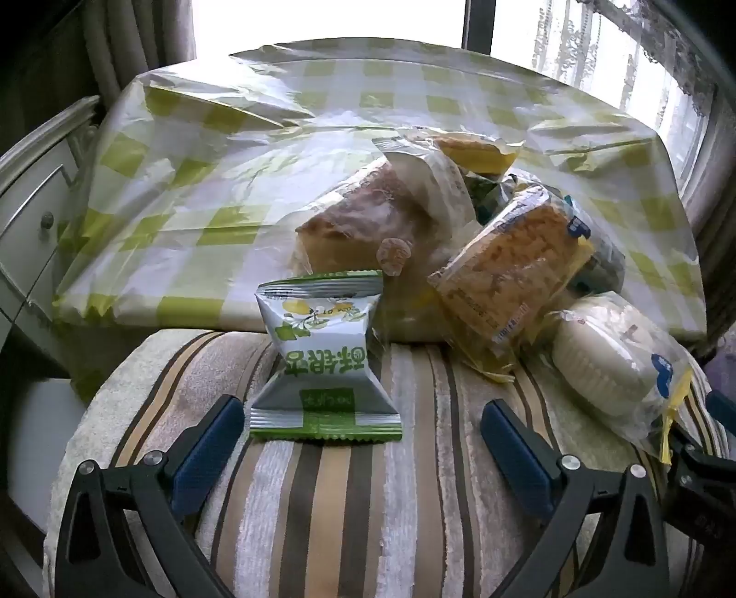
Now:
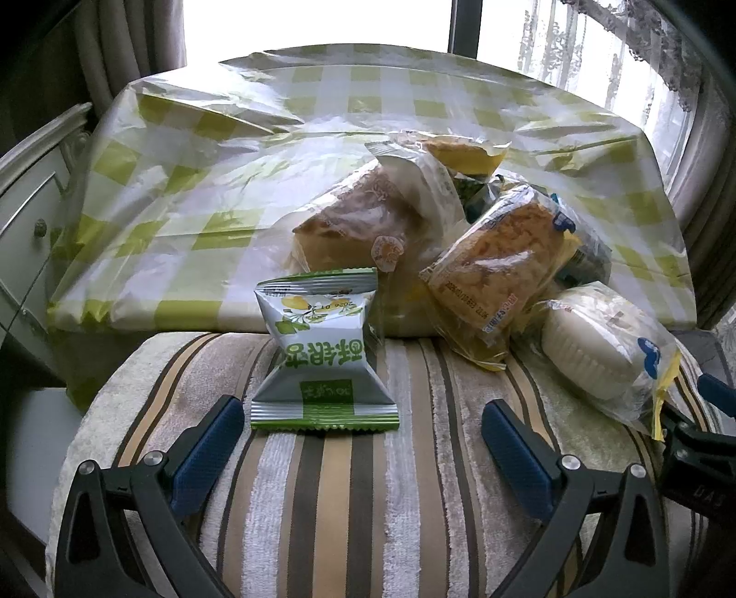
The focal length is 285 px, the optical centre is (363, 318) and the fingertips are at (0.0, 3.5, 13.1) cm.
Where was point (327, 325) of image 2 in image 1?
[329, 331]
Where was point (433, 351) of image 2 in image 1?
[441, 359]
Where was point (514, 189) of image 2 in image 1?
[528, 190]
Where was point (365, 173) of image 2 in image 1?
[373, 170]
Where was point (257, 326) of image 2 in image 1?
[259, 326]
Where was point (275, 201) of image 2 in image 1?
[283, 197]
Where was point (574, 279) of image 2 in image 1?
[587, 286]
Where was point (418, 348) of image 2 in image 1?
[425, 356]
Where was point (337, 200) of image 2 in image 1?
[343, 199]
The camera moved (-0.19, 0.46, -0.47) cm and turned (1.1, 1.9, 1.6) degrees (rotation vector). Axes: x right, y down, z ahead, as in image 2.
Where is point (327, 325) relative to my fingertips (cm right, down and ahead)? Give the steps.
Same point in image 1: (329, 331)
Lens distortion: small
With the camera's turn undone = (329, 331) rotated by (-1.1, -1.9, -1.6) degrees = (320, 338)
Shift in y = 338 − 325 = 13 px
Pixels from centre = 338 − 318 = 20 px
Depth = (focal length × move down − pixels from centre × move ahead) ÷ shift = (285 × 0.46 − 20 × (-0.47)) ÷ 13 = (131.1 − (-9.4)) ÷ 13 = 140.5 ÷ 13 = 10.8 cm
Right of the camera = (x − centre x) × depth ÷ focal length = (327 − 363) × 10.8 ÷ 285 = -1.4 cm
Down from the camera = (y − centre y) × depth ÷ focal length = (325 − 318) × 10.8 ÷ 285 = 0.3 cm
From the fingertips = (right, down, depth) − fingertips = (-1.4, 0.3, 10.8) − (0.0, 3.5, 13.1) = (-1.4, -3.2, -2.3) cm
Would closing now pinch that exact spot? no
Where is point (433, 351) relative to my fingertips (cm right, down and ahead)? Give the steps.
Same point in image 1: (441, 359)
Lens distortion: small
With the camera's turn undone = (441, 359) rotated by (-1.1, -1.9, -1.6) degrees = (432, 362)
Shift in y = 362 − 351 = 11 px
Pixels from centre = 362 − 318 = 44 px
Depth = (focal length × move down − pixels from centre × move ahead) ÷ shift = (285 × 0.46 − 44 × (-0.47)) ÷ 11 = (131.1 − (-20.68)) ÷ 11 = 151.78 ÷ 11 = 13.8 cm
Right of the camera ≈ 3.5 cm
Down from the camera ≈ 1.7 cm
From the fingertips = (right, down, depth) − fingertips = (3.5, 1.7, 13.8) − (0.0, 3.5, 13.1) = (3.5, -1.8, 0.7) cm
Would closing now pinch that exact spot? maybe
